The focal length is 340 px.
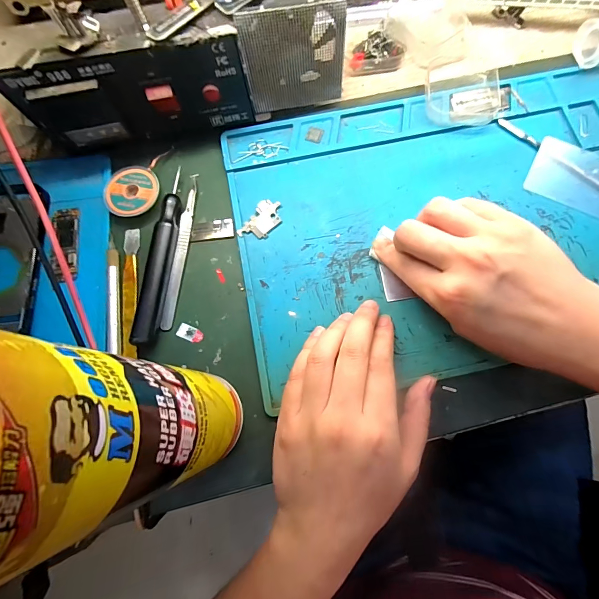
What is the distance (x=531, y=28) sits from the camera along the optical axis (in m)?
0.324

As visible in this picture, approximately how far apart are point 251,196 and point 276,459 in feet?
0.676

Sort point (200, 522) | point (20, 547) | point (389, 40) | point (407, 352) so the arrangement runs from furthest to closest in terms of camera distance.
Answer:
point (200, 522) > point (389, 40) > point (407, 352) > point (20, 547)

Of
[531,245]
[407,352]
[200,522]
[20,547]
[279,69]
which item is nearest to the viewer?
[20,547]

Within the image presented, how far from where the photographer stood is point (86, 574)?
89.5 cm

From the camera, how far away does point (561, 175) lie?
0.272 metres

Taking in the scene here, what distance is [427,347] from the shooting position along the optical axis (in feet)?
0.811

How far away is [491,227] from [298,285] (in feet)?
0.466

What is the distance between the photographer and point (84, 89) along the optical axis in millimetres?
249

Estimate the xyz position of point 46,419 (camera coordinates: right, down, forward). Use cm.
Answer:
(-5.6, 2.7, 8.1)

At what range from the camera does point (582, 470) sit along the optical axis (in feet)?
1.332

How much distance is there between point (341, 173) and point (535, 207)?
6.58 inches

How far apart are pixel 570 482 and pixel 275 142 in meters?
0.522

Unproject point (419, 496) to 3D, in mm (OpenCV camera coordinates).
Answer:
(144, 235, 391)

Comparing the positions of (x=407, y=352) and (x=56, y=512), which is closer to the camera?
(x=56, y=512)

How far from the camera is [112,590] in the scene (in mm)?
932

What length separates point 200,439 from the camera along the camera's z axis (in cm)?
16.9

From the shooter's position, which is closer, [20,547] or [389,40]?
[20,547]

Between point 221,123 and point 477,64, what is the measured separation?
24.7cm

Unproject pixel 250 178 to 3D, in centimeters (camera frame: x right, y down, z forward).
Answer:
(-4.0, -10.5, 30.1)

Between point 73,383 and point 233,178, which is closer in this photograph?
point 73,383

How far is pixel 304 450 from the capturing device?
206 millimetres

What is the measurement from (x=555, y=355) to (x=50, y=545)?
23.3 centimetres
